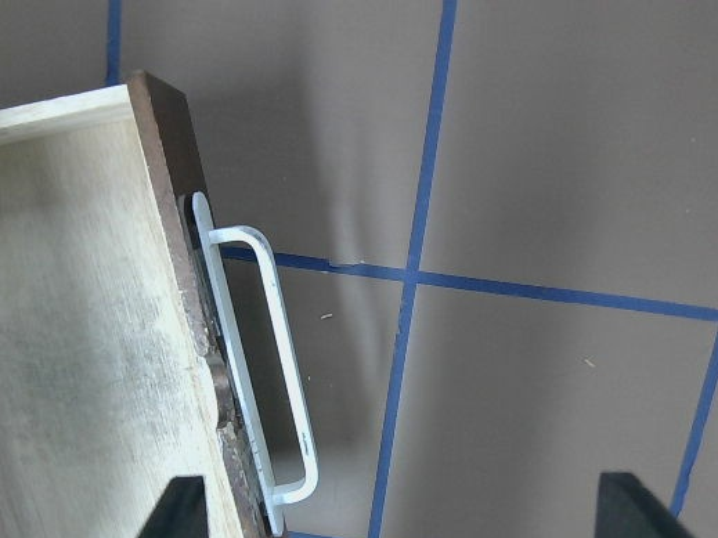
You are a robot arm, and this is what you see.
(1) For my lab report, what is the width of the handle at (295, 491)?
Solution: 36 millimeters
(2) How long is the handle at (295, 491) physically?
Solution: 162 millimeters
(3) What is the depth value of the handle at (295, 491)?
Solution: 378 millimeters
